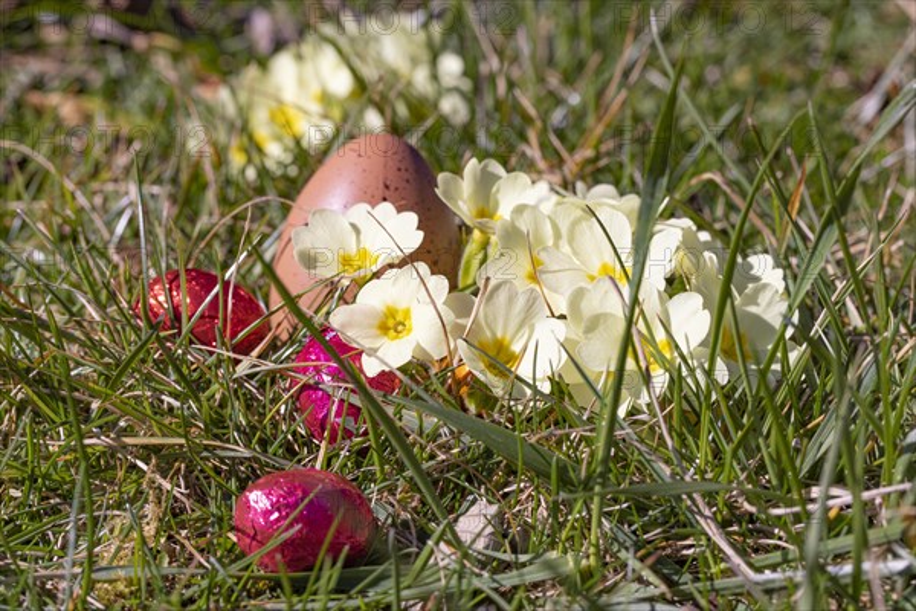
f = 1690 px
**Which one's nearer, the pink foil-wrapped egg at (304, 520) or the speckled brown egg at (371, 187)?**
the pink foil-wrapped egg

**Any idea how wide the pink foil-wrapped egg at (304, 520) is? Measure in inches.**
0.8 in

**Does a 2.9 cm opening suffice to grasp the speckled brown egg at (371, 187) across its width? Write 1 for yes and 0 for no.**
0

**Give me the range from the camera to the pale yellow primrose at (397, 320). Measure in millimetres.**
382 mm

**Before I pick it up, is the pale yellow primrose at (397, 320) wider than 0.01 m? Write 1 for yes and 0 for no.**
1

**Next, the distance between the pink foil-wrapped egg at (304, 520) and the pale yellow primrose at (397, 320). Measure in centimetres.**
6.1 cm

